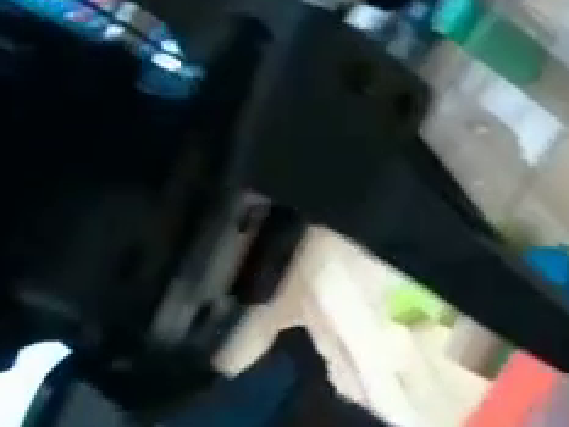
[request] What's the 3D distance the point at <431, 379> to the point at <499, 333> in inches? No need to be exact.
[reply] approximately 13 inches
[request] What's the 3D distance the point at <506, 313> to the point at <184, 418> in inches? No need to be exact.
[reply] approximately 2 inches
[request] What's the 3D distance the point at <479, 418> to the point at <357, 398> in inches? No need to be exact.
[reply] approximately 6 inches
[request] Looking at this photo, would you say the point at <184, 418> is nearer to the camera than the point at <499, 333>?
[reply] yep
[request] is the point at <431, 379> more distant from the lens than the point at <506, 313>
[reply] yep
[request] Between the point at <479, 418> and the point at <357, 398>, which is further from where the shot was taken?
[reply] the point at <357, 398>
